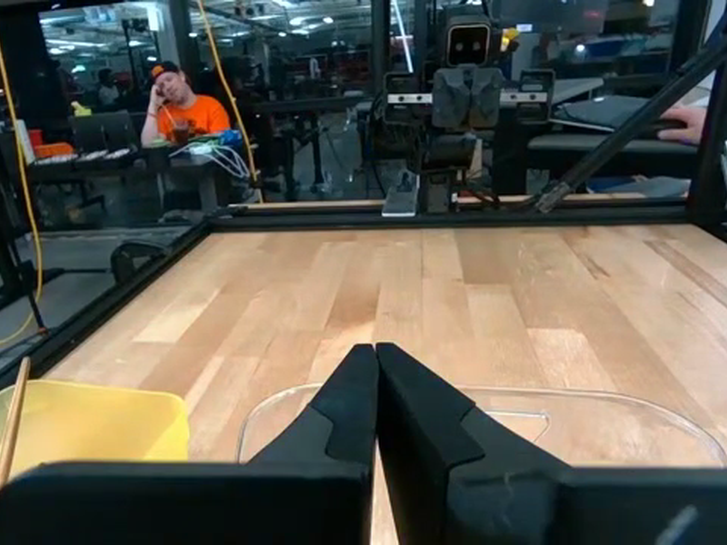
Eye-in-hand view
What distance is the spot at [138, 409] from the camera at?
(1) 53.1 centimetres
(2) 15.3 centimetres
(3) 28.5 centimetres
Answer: (3) 28.5 centimetres
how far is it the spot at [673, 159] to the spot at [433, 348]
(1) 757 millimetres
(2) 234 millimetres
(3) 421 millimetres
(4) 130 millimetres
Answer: (1) 757 millimetres
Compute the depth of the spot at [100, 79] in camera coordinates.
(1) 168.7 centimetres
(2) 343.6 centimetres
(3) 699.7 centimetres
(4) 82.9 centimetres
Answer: (2) 343.6 centimetres
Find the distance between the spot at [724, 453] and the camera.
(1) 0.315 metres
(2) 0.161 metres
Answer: (1) 0.315 metres
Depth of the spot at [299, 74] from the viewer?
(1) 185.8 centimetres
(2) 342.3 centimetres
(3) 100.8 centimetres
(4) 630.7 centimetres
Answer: (2) 342.3 centimetres
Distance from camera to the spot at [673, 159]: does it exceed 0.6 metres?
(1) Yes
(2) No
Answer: (1) Yes
